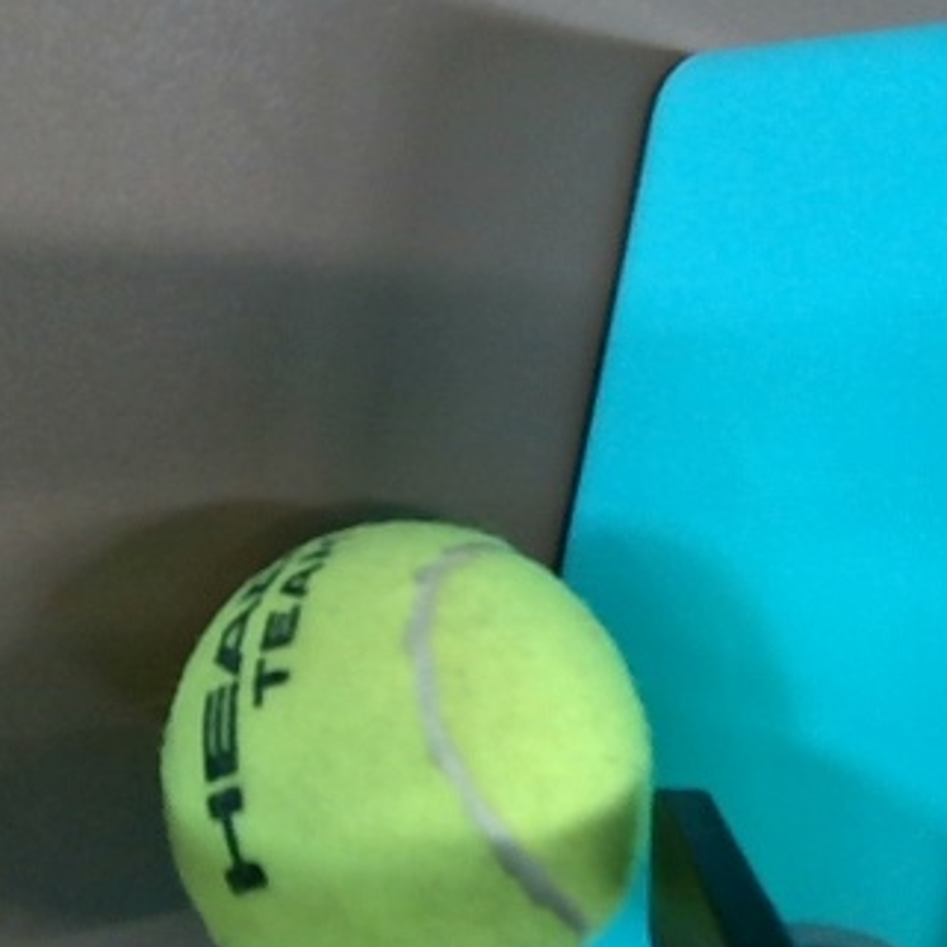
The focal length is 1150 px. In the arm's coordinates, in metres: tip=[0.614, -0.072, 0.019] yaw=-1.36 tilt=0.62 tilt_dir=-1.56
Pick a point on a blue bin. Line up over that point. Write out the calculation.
Blue bin: at (924, 423)
Spot straight below the gripper: (324, 812)
Offset right in the picture: about 0.069 m
Offset up in the picture: about 0.057 m
Picture right, in the arm's axes = (cos(yaw), sin(yaw)) = (cos(-1.36), sin(-1.36)) = (0.209, -0.978)
Picture up, in the arm's axes = (-sin(yaw), cos(yaw)) = (0.978, 0.209)
Move = offset right * picture right + offset up * picture up = 0.069 * (0.209, -0.978) + 0.057 * (0.978, 0.209) = (0.070, -0.056) m
New position = tip + move = (0.614, -0.072) + (0.070, -0.056) = (0.684, -0.128) m
Distance to move = sqrt(0.070^2 + (-0.056)^2) = 0.090 m
Lined up before moving (within 0.02 m)? 0.090 >= 0.02, so no
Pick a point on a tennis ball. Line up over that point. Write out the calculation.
Tennis ball: at (405, 777)
Spot straight below the gripper: (324, 812)
Offset right in the picture: about -0.006 m, ignoring height (the point only appears right of the landing spot because of the viewpoint)
Offset up in the picture: about 0.023 m
Picture right, in the arm's axes = (cos(yaw), sin(yaw)) = (cos(-1.36), sin(-1.36)) = (0.209, -0.978)
Picture up, in the arm's axes = (-sin(yaw), cos(yaw)) = (0.978, 0.209)
Move = offset right * picture right + offset up * picture up = -0.006 * (0.209, -0.978) + 0.023 * (0.978, 0.209) = (0.021, 0.011) m
New position = tip + move = (0.614, -0.072) + (0.021, 0.011) = (0.635, -0.061) m
Distance to move = sqrt(0.021^2 + 0.011^2) = 0.024 m
Lined up before moving (within 0.02 m)? 0.024 >= 0.02, so no
